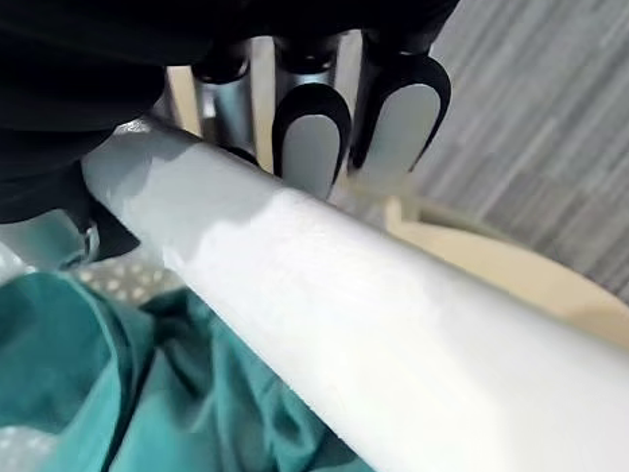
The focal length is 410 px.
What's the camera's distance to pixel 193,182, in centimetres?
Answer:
It's 6.9 cm away.
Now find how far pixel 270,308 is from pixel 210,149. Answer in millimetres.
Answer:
Close to 31 mm.
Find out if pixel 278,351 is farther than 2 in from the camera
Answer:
yes
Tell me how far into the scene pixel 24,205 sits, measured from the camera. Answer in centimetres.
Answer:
I'd estimate 6.9 cm.
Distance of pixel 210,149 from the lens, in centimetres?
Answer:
About 7.3 cm.
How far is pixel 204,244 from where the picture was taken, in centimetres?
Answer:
Approximately 7.0 cm.
